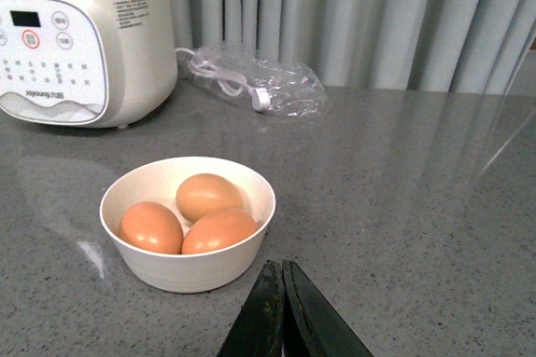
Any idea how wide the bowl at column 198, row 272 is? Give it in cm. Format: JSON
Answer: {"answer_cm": 10.8}
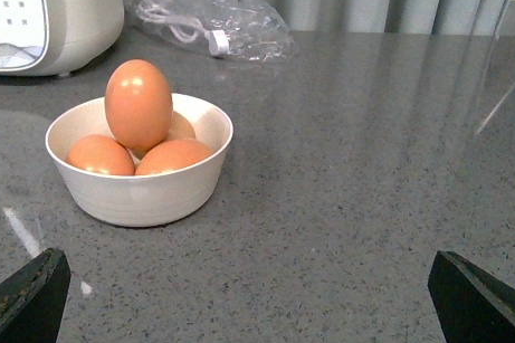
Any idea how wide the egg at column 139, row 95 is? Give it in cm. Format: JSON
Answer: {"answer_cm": 4.0}
